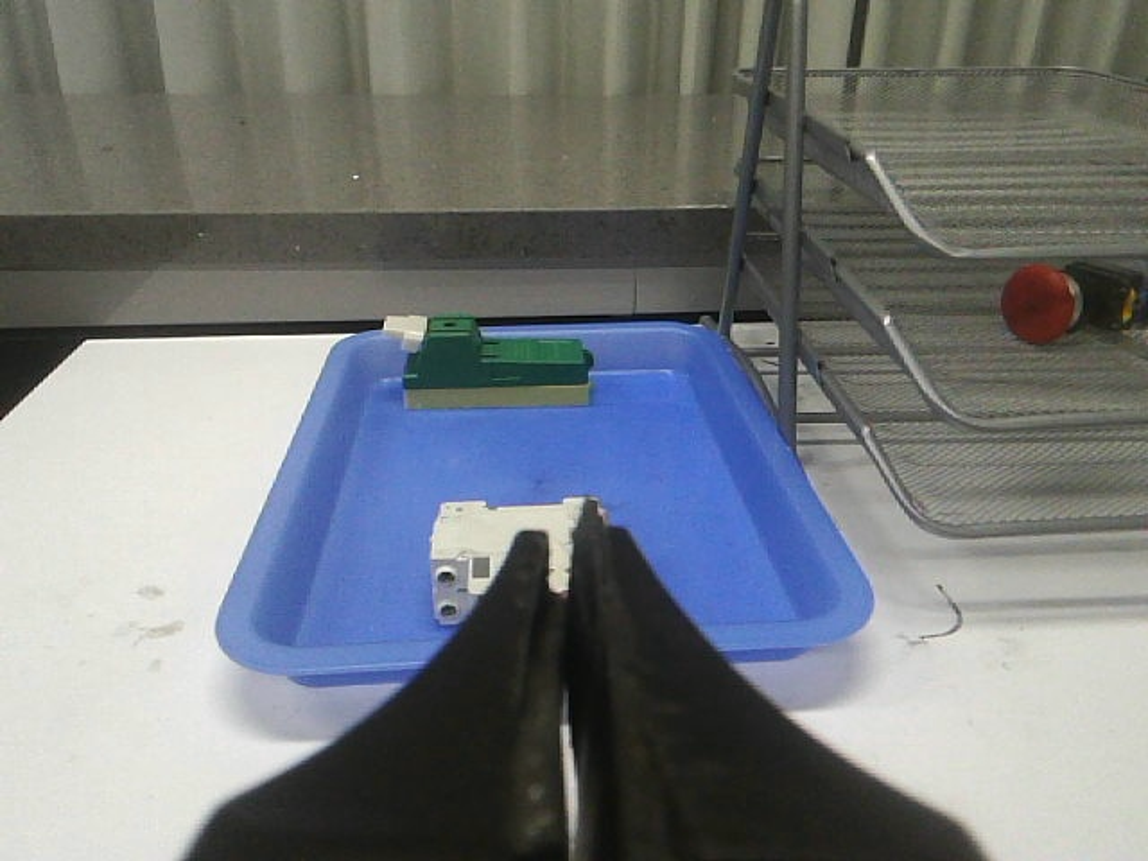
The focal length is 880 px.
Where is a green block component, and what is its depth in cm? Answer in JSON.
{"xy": [460, 368], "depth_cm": 54.9}
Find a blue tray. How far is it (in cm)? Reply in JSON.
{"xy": [675, 443], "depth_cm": 51.7}
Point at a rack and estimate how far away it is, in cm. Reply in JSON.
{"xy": [951, 178], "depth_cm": 46.2}
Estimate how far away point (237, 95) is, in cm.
112.5
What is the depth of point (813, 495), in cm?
42.0
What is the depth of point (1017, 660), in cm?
36.5
